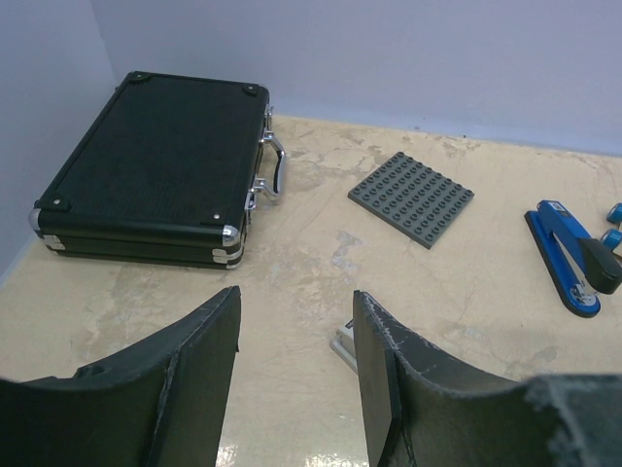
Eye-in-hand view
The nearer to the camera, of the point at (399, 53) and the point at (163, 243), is the point at (163, 243).
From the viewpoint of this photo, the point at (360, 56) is 56.6 cm away.
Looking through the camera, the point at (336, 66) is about 58.0 cm away.
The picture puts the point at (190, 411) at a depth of 8.7 cm.
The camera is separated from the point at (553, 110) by 60.4 cm.
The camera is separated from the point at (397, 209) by 49.0 cm.
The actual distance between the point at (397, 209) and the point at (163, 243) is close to 28.3 cm.
